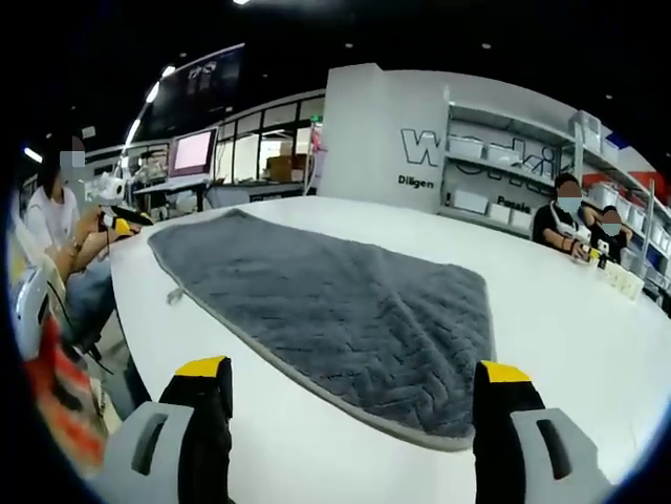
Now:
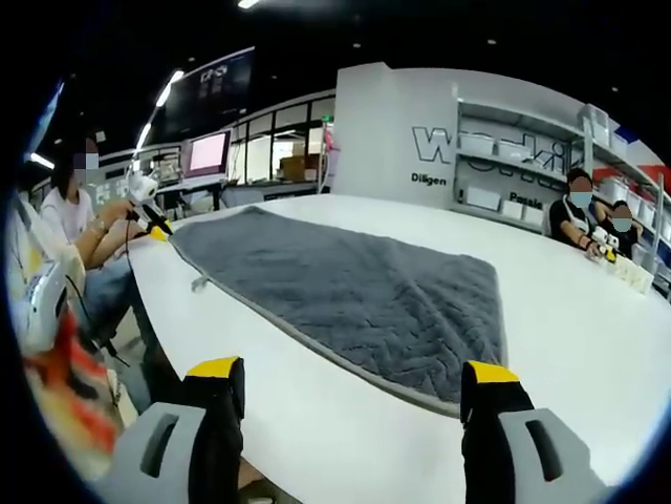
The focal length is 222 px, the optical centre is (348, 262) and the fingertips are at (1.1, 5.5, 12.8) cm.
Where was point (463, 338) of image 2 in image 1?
[452, 363]
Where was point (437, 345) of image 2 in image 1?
[423, 373]
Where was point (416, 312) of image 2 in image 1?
[401, 334]
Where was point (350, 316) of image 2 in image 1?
[330, 339]
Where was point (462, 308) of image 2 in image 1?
[451, 328]
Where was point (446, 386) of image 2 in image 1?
[433, 419]
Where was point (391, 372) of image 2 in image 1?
[373, 404]
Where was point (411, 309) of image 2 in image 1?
[396, 330]
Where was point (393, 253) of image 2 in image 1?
[378, 263]
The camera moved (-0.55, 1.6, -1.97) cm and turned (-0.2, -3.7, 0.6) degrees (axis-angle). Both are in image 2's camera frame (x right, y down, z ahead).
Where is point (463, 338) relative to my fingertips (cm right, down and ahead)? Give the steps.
In image 1: (452, 363)
Lens distortion: too large to triangulate
Depth by eye ≈ 18.1 cm
Right of the camera ≈ 10.9 cm
Down from the camera ≈ 7.2 cm
Offset = (right, down, depth) - fingertips = (10.9, 7.2, 18.1) - (1.1, 5.5, 12.8) = (9.8, 1.7, 5.3) cm
Between the fingers? no
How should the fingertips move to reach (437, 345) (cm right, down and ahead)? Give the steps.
In image 1: (423, 373)
Lens distortion: too large to triangulate
Depth by eye ≈ 17.5 cm
Right of the camera ≈ 7.9 cm
Down from the camera ≈ 7.3 cm
Offset = (right, down, depth) - fingertips = (7.9, 7.3, 17.5) - (1.1, 5.5, 12.8) = (6.8, 1.8, 4.7) cm
Between the fingers? no
